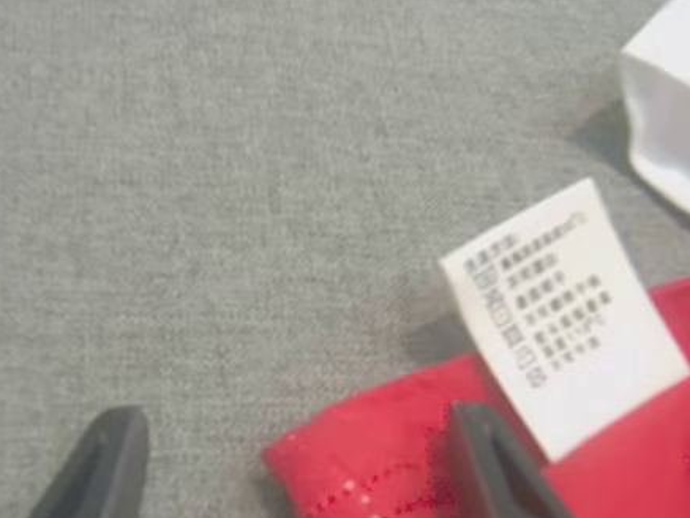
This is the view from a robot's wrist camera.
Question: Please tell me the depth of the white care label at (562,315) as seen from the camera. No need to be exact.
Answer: Around 110 mm

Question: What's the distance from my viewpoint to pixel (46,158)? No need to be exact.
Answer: Around 131 mm

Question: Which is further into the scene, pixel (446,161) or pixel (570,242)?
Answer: Pixel (446,161)

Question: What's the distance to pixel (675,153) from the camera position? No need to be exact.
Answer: Around 149 mm

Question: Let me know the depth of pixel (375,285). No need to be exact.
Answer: Around 129 mm

